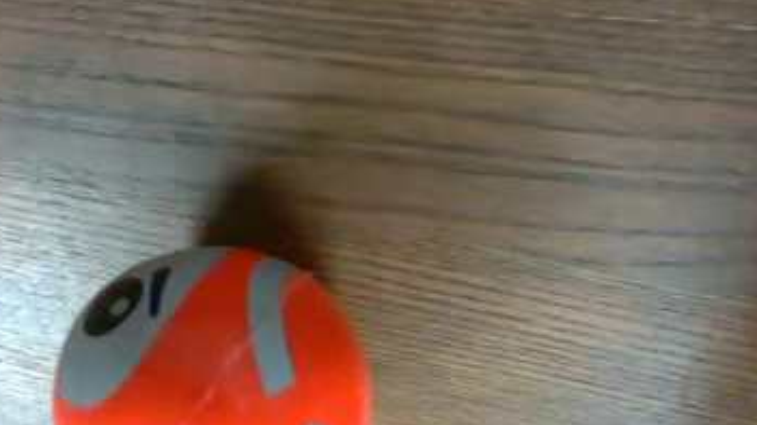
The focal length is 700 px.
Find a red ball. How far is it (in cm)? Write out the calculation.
Position in the image: (214, 369)
Endpoints: (54, 404), (369, 404)
Span in the image = 369 - 54 = 315 px
True span: about 5.6 cm
Distance from the camera = focal length * true span / span in the image = 700 * 5.6 / 315 = 12.4 cm
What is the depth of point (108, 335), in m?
0.12
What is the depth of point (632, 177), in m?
0.13
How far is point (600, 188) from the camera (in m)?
0.13
